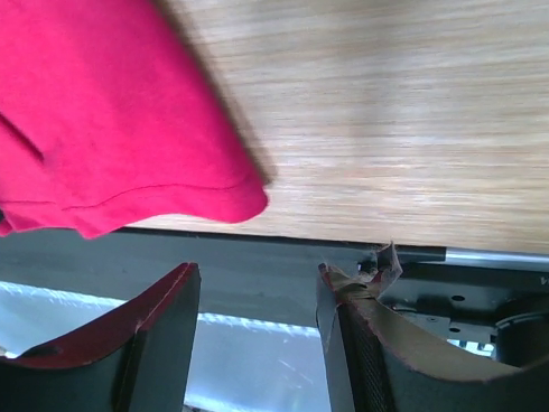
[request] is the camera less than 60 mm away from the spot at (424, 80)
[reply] no
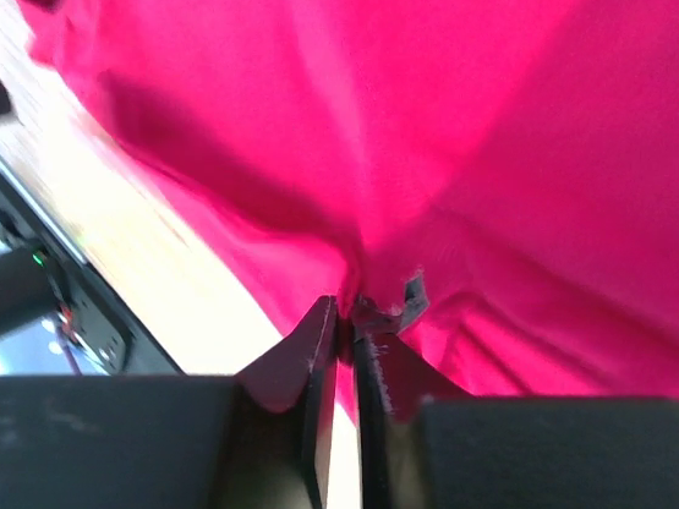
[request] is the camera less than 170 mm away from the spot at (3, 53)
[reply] no
